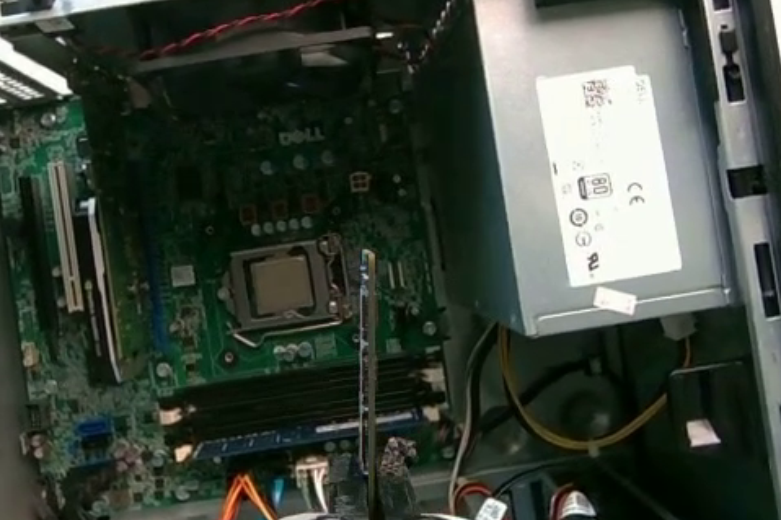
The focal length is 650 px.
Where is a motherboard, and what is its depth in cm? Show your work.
Pixel: (186, 238)
Endpoints: (15, 299), (430, 255)
Apparent size = √((430 - 15)² + (299 - 255)²) = 417 px
True size ≈ 24.3 cm
Distance = focal length · true size / apparent size = 650 · 24.3 / 417 = 37.9 cm
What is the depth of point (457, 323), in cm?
38.7
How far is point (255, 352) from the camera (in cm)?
37.6
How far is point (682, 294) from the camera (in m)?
0.238
